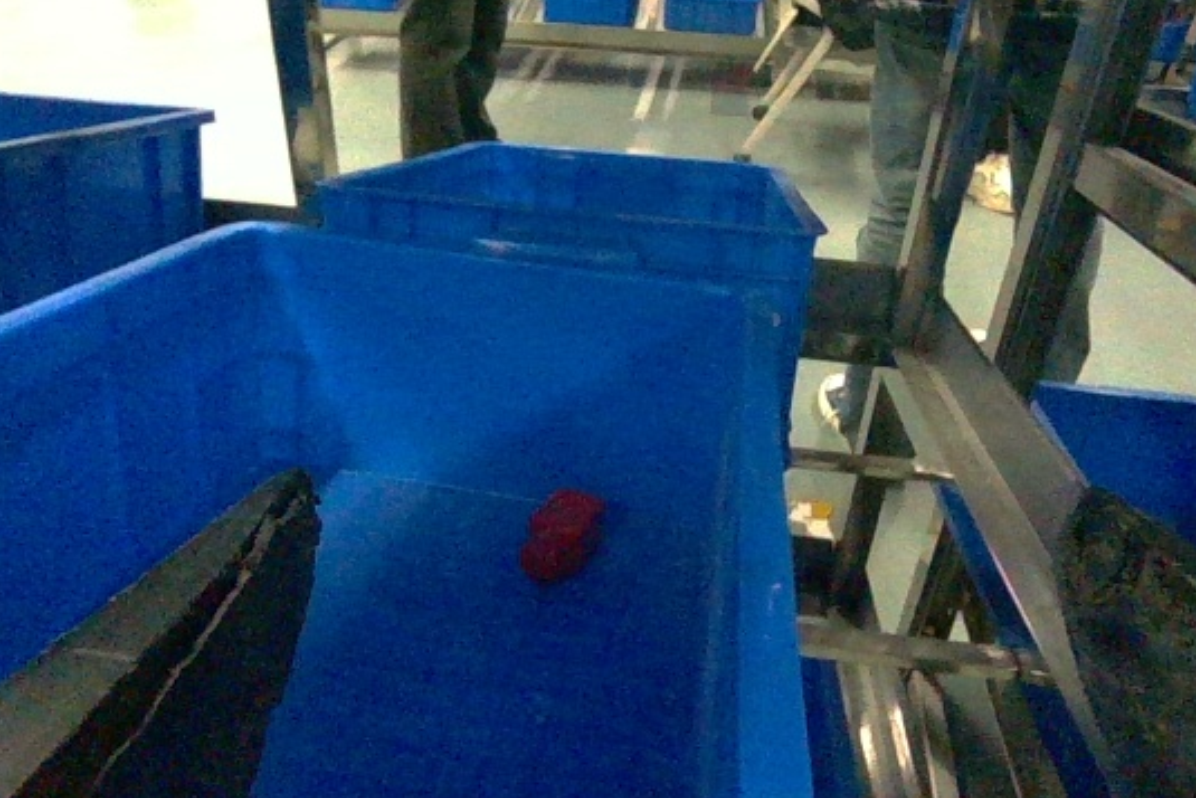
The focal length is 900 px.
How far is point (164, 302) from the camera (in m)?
0.457
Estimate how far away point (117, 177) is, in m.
0.865
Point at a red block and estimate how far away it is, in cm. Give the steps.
Pixel: (564, 533)
Endpoints: (527, 527), (598, 549)
Apparent span = sqrt((598 - 527)^2 + (549 - 527)^2) = 74 px
Real span ≈ 4.4 cm
Distance = focal length * real span / apparent span = 900 * 4.4 / 74 = 53.5 cm
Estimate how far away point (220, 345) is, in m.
0.515
